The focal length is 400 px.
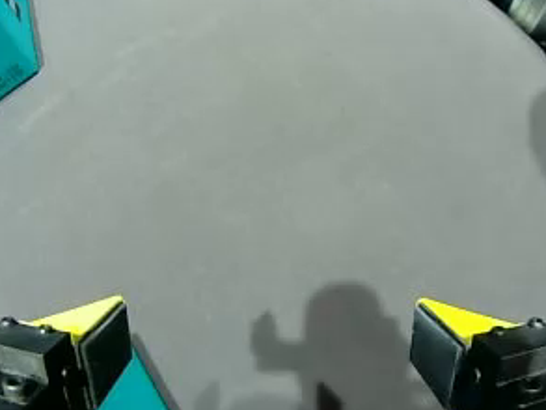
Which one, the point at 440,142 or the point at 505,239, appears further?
the point at 440,142

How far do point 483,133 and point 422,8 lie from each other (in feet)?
0.65

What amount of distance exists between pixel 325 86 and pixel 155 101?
0.20 metres

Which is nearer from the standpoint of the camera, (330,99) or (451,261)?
(451,261)

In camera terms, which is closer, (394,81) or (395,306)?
(395,306)

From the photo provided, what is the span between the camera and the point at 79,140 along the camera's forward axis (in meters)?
0.43

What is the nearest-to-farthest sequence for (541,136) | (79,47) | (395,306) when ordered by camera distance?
(395,306), (541,136), (79,47)

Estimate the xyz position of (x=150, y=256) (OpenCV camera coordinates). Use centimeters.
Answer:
(-12.2, 5.3, 37.9)

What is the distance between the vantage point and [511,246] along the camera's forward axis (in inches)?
13.72

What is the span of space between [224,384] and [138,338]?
9.3cm

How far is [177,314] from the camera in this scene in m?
0.36

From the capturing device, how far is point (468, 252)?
0.35 meters

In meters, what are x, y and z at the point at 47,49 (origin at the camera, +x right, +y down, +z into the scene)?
(-0.345, -0.224, 0.492)

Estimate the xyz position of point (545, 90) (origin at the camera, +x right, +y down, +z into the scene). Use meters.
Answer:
(0.348, -0.138, 0.401)

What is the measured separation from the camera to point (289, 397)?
32.6 cm

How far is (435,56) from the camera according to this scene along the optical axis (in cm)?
42.8

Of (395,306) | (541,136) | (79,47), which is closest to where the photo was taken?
(395,306)

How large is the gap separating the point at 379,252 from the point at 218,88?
253 mm

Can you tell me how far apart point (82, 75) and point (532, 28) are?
87.7cm

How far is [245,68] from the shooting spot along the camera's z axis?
44.3 cm

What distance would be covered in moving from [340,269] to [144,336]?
198mm

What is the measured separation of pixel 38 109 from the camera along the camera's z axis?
45.5 centimetres

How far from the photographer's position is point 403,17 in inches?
17.77
